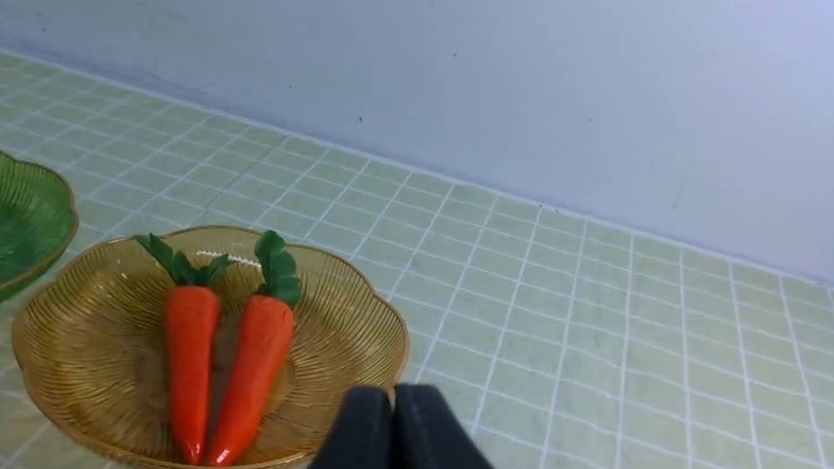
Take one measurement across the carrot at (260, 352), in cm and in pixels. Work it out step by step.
Real span ≈ 3.3 cm
Edges: (237, 347), (286, 359)
Span in the image = √((286 - 237)² + (359 - 347)²) = 50 px
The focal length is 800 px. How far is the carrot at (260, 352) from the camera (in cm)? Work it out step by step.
Distance from the camera = focal length · real span / span in the image = 800 · 3.3 / 50 = 52.8 cm
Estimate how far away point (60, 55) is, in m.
0.98
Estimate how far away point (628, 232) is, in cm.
84.9
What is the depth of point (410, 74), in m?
0.85
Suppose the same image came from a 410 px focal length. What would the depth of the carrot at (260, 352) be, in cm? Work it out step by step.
Distance from the camera = focal length · real span / span in the image = 410 · 3.3 / 50 = 27.1 cm
